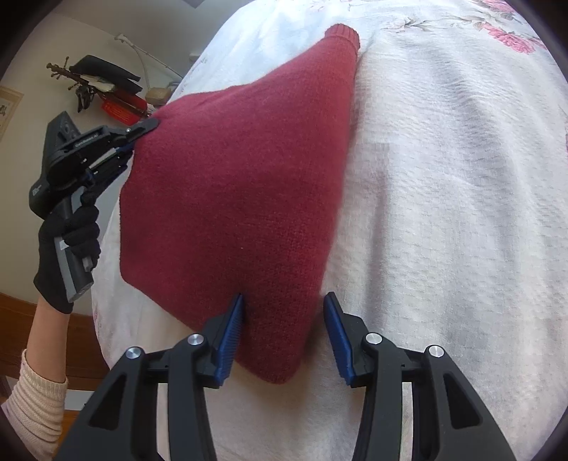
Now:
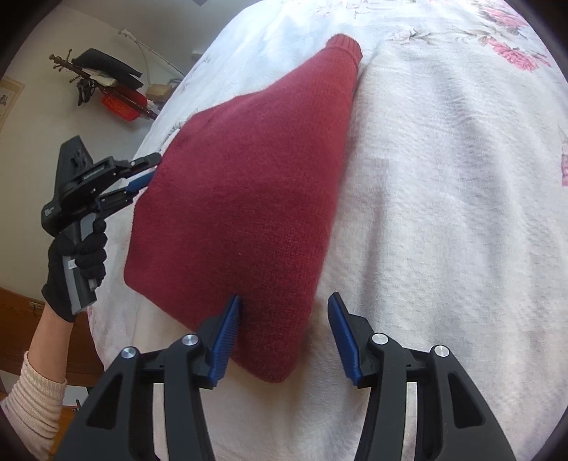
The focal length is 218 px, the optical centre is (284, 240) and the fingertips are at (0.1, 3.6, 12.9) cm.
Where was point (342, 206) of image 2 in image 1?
[342, 192]
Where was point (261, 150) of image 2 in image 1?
[264, 137]
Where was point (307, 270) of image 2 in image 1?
[313, 263]
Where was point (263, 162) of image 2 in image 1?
[266, 150]
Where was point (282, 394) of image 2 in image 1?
[287, 395]
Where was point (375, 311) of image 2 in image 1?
[382, 302]
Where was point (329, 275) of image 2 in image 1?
[332, 266]
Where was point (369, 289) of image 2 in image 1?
[375, 278]
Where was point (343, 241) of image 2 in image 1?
[344, 228]
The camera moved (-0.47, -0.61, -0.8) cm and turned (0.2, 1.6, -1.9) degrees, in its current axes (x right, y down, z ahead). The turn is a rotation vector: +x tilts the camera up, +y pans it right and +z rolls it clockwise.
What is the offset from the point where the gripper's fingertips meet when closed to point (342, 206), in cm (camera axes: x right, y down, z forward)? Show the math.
Match in image 1: (342, 192)
Lens distortion: small
Without the rotation = (342, 192) rotated by (-0.2, -1.6, 1.9) degrees = (337, 195)
Disparity in y = 195 − 206 = -11 px
Pixels from centre = 195 − 240 = -45 px
Depth = (focal length × move down − pixels from centre × move ahead) ÷ disparity = (218 × (-0.61) − (-45) × (-0.8)) ÷ (-11) = (-132.98 − 36) ÷ (-11) = -168.98 ÷ (-11) = 15.4 cm
Right of the camera = (x − centre x) × depth ÷ focal length = (342 − 284) × 15.4 ÷ 218 = 4.1 cm
Down from the camera = (y − centre y) × depth ÷ focal length = (206 − 240) × 15.4 ÷ 218 = -2.4 cm
Offset = (right, down, depth) − fingertips = (4.1, -2.4, 15.4) − (0.1, 3.6, 12.9) = (4.0, -6.0, 2.5) cm
Between the fingers? no
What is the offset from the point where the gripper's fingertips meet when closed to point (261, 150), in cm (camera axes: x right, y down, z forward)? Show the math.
Match in image 1: (264, 137)
Lens distortion: too large to triangulate
Estimated depth ≈ 14.9 cm
Right of the camera ≈ -1.6 cm
Down from the camera ≈ -6.6 cm
Offset = (right, down, depth) − fingertips = (-1.6, -6.6, 14.9) − (0.1, 3.6, 12.9) = (-1.7, -10.2, 2.0) cm
Between the fingers? no
